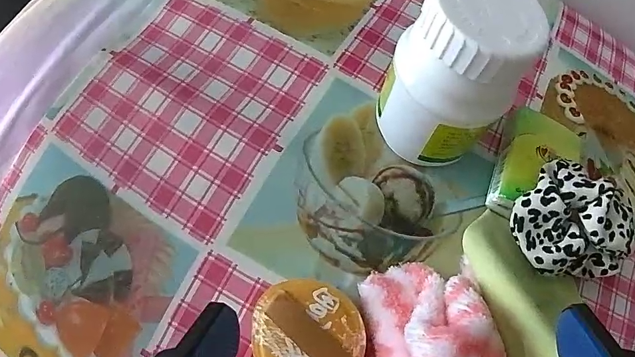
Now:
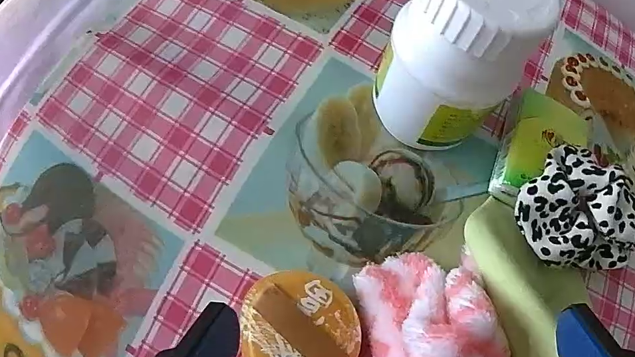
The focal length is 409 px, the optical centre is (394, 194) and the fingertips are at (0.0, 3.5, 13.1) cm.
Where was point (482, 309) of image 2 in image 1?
[478, 313]
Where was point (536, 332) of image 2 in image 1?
[531, 336]
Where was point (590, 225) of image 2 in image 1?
[582, 234]
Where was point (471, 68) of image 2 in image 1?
[467, 90]
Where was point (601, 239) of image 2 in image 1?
[592, 248]
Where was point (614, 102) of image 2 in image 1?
[607, 117]
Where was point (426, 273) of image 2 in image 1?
[427, 281]
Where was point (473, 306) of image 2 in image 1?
[470, 309]
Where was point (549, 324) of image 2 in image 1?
[545, 328]
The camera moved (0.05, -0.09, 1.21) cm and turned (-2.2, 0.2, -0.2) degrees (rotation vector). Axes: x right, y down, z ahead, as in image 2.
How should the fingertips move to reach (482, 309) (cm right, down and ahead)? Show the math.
Same point in image 1: (478, 313)
Lens distortion: small
Corrected for the turn = (478, 313) rotated by (2.2, -0.2, 0.2) degrees = (475, 296)
Shift in y = 296 - 309 = -13 px
Pixels from centre = 296 - 194 = 102 px
Depth = (focal length * move down - pixels from centre * move ahead) / shift = (409 * (-0.09) - 102 * 1.21) / (-13) = (-36.81 - 123.42) / (-13) = -160.23 / (-13) = 12.3 cm
Right of the camera: about 2.7 cm
Down from the camera: about 3.6 cm
From the fingertips = (right, down, depth) - fingertips = (2.7, 3.6, 12.3) - (0.0, 3.5, 13.1) = (2.7, 0.1, -0.8) cm
Between the fingers? maybe
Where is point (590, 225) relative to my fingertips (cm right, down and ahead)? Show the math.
Same point in image 1: (582, 234)
Lens distortion: too large to triangulate
Depth by eye: about 16.8 cm
Right of the camera: about 8.8 cm
Down from the camera: about 1.4 cm
From the fingertips = (right, down, depth) - fingertips = (8.8, 1.4, 16.8) - (0.0, 3.5, 13.1) = (8.8, -2.1, 3.7) cm
Between the fingers? no
